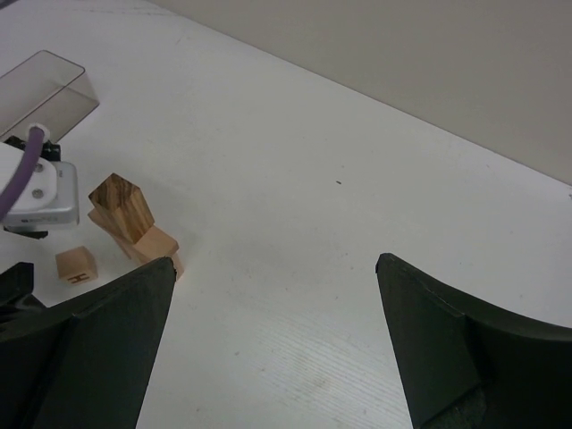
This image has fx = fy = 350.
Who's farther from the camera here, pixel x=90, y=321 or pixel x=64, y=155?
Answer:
pixel x=64, y=155
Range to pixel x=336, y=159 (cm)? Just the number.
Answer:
51.9
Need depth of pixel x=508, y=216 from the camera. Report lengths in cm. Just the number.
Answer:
49.7
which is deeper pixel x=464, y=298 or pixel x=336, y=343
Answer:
pixel x=336, y=343
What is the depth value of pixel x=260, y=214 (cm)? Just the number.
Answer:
46.0
